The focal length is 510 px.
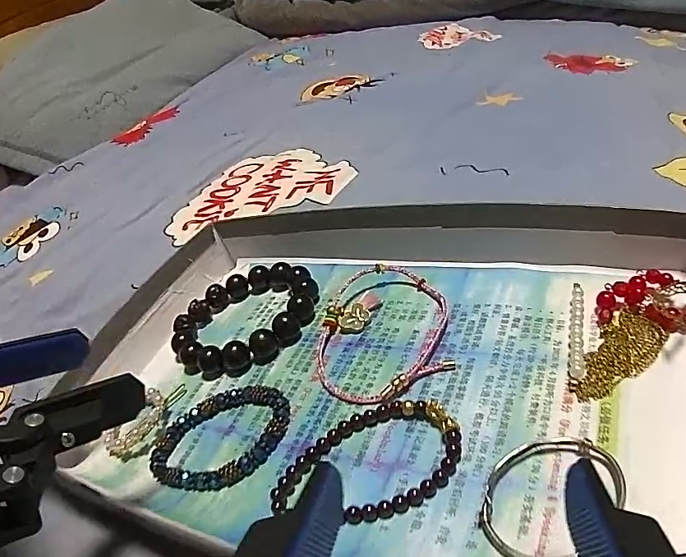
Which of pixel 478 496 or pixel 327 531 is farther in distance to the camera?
pixel 478 496

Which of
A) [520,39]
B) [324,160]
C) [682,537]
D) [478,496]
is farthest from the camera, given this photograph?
[520,39]

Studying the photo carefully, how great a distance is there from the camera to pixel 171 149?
1.969 ft

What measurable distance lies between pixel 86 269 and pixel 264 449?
0.952ft

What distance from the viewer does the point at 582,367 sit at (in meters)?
0.182

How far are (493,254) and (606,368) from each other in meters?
0.093

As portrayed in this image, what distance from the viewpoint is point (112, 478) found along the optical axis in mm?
210

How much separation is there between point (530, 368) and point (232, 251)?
21.4 cm

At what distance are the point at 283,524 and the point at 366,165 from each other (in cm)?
35.6

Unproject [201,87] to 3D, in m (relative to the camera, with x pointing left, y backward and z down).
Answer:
(0.261, -0.836, -0.340)

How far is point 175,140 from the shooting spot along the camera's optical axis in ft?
2.068

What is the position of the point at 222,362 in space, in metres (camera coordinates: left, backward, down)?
(0.062, -0.250, 0.041)

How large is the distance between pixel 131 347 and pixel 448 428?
189mm

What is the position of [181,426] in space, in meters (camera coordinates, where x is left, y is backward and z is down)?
(0.079, -0.225, 0.067)

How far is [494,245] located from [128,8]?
117.0 cm

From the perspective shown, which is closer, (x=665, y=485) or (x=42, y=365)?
(x=665, y=485)

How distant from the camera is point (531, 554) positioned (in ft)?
0.429

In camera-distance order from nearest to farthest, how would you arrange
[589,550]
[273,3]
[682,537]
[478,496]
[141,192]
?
[589,550], [682,537], [478,496], [141,192], [273,3]

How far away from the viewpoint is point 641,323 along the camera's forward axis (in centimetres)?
19.1

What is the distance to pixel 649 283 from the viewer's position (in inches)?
7.98

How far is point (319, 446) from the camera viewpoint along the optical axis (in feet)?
0.635

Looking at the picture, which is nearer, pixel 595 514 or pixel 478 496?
pixel 595 514

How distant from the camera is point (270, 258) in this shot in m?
0.325
